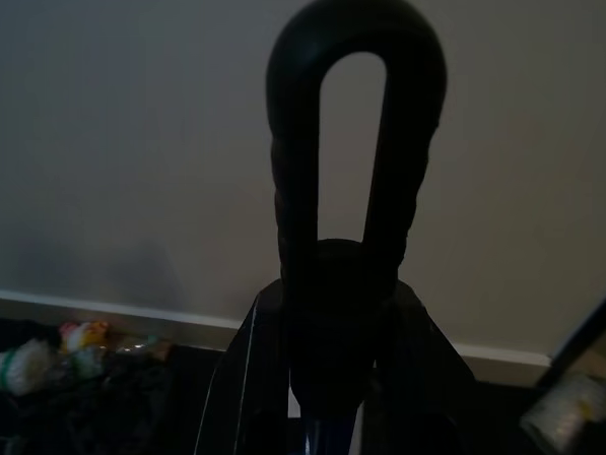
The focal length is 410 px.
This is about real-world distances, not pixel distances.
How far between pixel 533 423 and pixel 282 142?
32.26 inches

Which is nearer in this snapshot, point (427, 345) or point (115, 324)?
point (427, 345)

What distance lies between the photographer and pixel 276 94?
0.204 feet

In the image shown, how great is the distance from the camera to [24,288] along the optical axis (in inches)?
32.19

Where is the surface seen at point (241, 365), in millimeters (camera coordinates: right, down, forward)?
(-11, 24, 72)

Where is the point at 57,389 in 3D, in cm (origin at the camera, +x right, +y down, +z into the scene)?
(-45.9, 30.2, 76.0)

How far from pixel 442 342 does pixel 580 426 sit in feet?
2.620

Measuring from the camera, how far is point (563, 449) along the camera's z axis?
675mm

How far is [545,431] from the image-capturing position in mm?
687

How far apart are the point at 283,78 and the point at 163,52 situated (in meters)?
0.400

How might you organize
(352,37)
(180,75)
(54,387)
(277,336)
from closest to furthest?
(352,37) < (277,336) < (180,75) < (54,387)

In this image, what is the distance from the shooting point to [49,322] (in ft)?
2.868

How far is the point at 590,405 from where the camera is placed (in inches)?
27.26

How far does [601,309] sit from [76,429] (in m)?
0.866

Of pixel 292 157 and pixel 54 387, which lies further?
pixel 54 387

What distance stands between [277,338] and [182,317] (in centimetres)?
76.5

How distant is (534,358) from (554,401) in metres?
0.078

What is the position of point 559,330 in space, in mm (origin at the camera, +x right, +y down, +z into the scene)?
(399, 160, 650)

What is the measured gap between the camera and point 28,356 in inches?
30.54

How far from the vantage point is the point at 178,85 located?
428mm

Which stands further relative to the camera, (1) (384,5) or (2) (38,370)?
(2) (38,370)

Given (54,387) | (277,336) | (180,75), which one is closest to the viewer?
(277,336)

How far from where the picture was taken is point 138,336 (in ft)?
2.771
